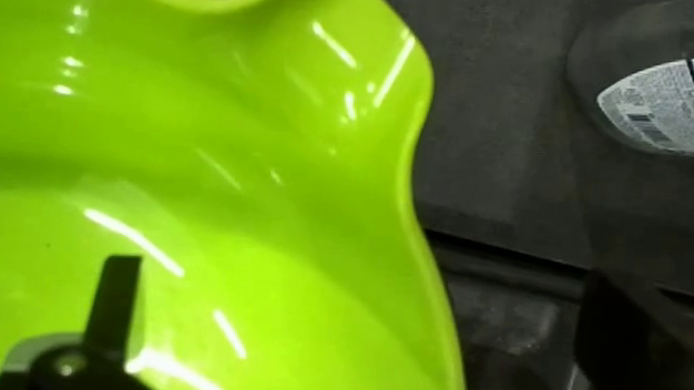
1. What depth would a depth sensor at the camera report for point column 501, row 176? Tell me briefly.
Estimated at 39.3 cm.
2. What distance is point column 441, row 225 from the camera at? Answer in a sentence.
That's 38.3 cm.
3. Let me check the distance from point column 501, row 176 to point column 522, row 29. Answer in a sentence.
The distance is about 6.8 cm.
